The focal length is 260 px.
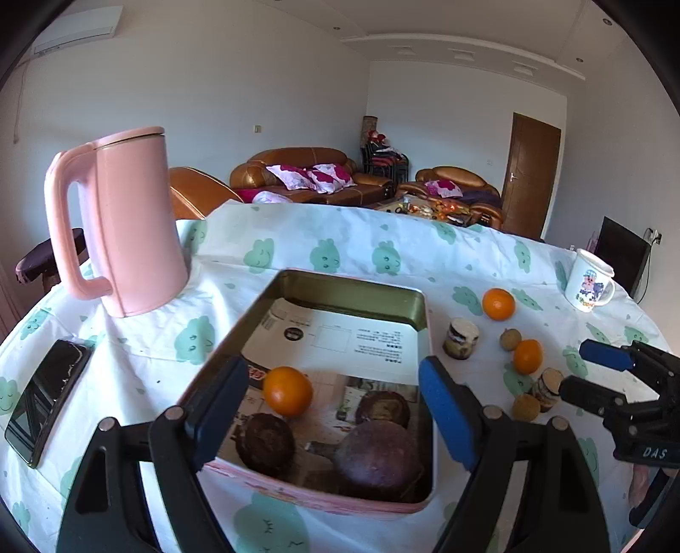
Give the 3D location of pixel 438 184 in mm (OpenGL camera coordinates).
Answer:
(1462, 1474, -3164)

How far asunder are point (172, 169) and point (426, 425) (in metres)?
1.495

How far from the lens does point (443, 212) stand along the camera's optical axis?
195.8cm

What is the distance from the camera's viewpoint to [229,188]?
1.127m

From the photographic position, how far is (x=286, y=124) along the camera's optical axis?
2.630 m

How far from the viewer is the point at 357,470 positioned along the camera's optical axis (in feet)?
0.345

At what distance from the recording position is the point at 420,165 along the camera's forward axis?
381.5cm

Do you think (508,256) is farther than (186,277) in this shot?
Yes

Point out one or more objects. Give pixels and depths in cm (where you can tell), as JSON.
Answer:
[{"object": "pink kettle", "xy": [123, 221], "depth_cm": 20.4}, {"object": "big purple fruit", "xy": [376, 457], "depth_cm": 10.8}, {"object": "pink tin box", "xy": [407, 293], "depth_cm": 25.2}, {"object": "phone", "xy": [46, 397]}, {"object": "dark brown fruit", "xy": [266, 443], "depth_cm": 12.7}]

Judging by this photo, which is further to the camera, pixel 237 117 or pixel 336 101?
pixel 336 101

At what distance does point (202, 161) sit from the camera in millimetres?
2008

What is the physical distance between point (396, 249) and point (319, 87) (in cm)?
363.0

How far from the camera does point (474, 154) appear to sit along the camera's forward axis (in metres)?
3.273

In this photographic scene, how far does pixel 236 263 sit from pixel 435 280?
0.291 m

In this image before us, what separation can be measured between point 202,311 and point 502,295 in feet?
1.170

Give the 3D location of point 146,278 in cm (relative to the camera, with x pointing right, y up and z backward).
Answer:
(-21.8, 1.5, -24.7)

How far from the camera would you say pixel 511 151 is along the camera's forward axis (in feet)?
9.635

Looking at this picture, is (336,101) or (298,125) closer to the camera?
(298,125)
